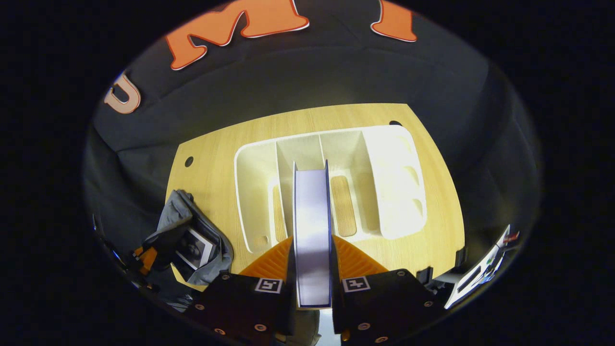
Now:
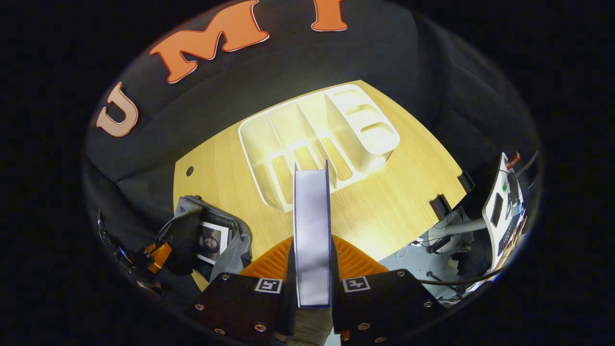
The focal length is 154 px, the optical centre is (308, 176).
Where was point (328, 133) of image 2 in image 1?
[346, 172]
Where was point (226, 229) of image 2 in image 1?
[210, 245]
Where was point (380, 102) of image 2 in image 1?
[418, 137]
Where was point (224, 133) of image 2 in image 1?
[231, 130]
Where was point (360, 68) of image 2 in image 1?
[411, 91]
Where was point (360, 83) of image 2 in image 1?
[404, 109]
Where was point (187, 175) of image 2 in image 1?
[186, 165]
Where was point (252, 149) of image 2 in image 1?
[250, 177]
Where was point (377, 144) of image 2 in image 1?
[395, 225]
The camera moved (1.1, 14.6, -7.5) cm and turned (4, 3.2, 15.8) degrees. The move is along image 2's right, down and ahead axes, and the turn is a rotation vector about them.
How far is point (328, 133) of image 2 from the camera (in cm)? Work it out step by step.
Match in image 1: (346, 172)
Lens distortion: too large to triangulate
Estimated depth ≈ 48.3 cm
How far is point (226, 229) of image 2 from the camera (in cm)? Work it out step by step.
Match in image 1: (210, 245)
Lens distortion: too large to triangulate
Estimated depth ≈ 38.1 cm
